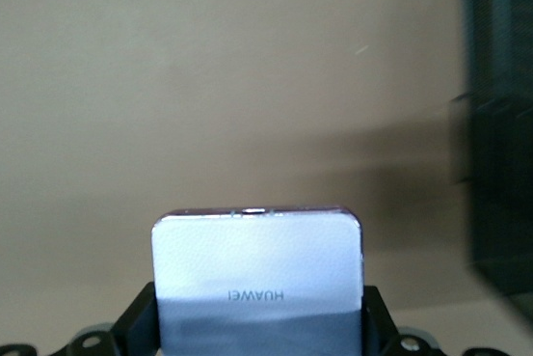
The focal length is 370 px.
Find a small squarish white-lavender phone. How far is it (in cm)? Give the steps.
Position in the image: (259, 286)
Opposite edges: (158, 301), (360, 299)
Span in pixels = √((360 − 158)² + (301 − 299)²) = 202 px
Real span ≈ 7.4 cm
Distance from the camera = focal length × real span / span in pixels = 370 × 7.4 / 202 = 13.6 cm
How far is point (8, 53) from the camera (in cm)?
36.7
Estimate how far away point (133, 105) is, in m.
0.38
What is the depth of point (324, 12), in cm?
36.4
